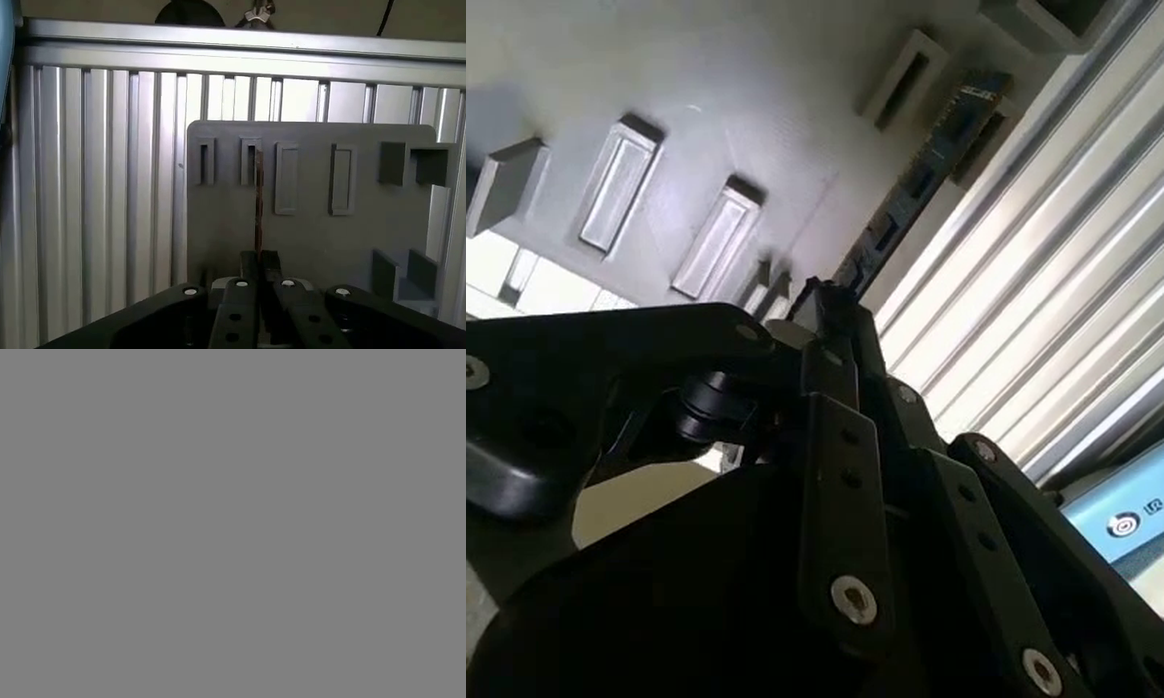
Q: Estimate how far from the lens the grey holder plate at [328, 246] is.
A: about 27.0 cm
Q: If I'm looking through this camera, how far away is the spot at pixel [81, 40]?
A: about 25.8 cm
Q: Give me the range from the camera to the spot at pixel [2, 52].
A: about 22.0 cm
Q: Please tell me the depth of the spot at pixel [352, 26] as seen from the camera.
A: about 106.4 cm
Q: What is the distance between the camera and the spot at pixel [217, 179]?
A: about 26.2 cm
